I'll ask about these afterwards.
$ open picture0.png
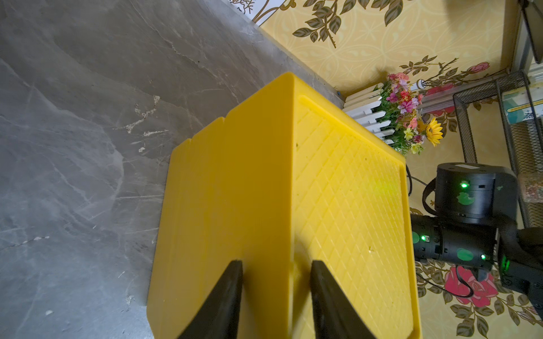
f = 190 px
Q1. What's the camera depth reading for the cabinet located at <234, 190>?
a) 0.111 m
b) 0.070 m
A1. a

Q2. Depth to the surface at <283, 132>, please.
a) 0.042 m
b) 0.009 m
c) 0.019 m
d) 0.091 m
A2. d

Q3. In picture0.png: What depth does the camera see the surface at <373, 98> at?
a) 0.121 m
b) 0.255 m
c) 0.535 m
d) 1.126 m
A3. c

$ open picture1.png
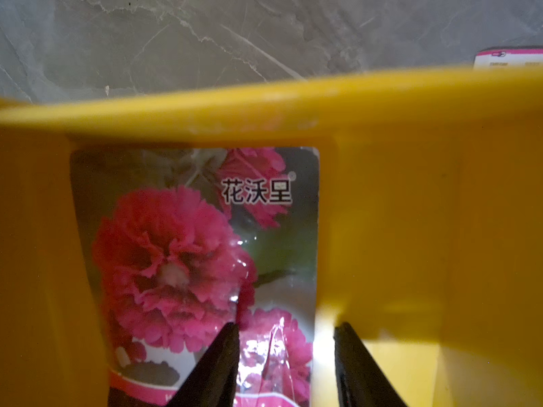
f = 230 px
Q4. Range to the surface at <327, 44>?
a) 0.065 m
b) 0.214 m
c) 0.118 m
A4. b

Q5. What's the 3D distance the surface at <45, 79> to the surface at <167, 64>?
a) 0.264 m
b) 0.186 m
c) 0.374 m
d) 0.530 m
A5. b

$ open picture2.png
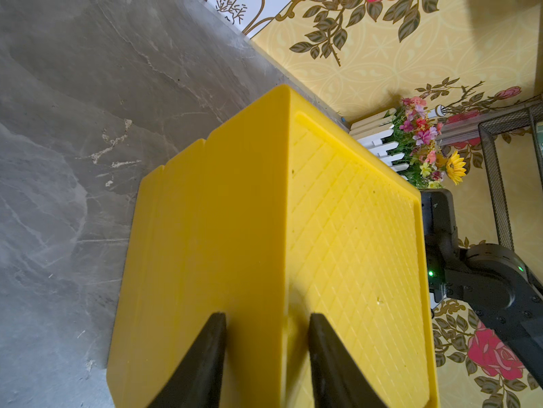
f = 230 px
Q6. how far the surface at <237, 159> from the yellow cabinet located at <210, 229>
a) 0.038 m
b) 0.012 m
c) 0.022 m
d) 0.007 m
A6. a

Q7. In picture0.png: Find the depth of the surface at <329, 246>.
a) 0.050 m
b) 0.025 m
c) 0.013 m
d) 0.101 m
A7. d

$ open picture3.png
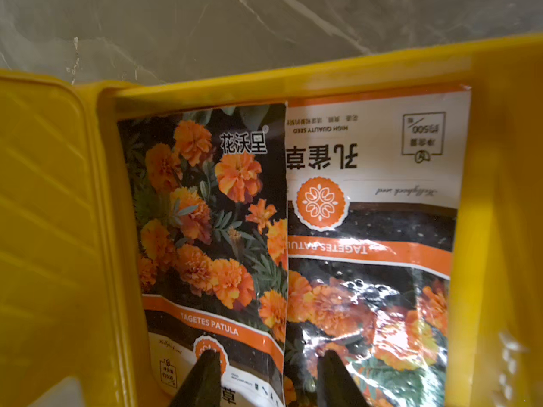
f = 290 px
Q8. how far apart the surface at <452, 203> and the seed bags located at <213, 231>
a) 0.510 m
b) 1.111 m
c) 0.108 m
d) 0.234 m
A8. c

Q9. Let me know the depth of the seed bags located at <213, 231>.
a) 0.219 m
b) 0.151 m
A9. b

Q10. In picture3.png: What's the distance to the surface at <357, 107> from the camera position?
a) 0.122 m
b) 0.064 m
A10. a

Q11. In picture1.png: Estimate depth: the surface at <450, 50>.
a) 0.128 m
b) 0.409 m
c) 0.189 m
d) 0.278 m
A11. c

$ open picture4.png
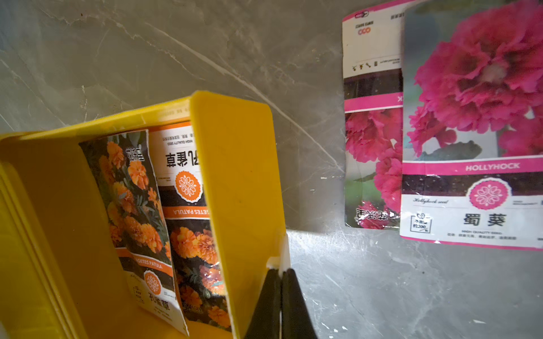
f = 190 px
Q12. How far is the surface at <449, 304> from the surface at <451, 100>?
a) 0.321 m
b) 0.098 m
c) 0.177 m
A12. c

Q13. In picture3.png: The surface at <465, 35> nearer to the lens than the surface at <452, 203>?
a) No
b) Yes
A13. a

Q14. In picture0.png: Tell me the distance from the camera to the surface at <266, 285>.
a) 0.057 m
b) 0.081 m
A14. b

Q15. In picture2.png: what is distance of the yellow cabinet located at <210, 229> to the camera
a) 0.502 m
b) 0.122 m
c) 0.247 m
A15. b

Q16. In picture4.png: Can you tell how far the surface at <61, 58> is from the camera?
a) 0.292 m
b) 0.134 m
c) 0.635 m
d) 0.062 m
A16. a

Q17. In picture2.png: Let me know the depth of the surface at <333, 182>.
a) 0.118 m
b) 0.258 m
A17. a

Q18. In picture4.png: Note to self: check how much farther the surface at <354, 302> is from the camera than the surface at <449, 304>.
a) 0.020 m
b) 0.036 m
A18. b

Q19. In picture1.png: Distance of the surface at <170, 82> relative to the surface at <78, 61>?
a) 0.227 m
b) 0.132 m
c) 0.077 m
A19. b

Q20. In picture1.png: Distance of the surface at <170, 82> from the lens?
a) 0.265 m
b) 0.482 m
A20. a

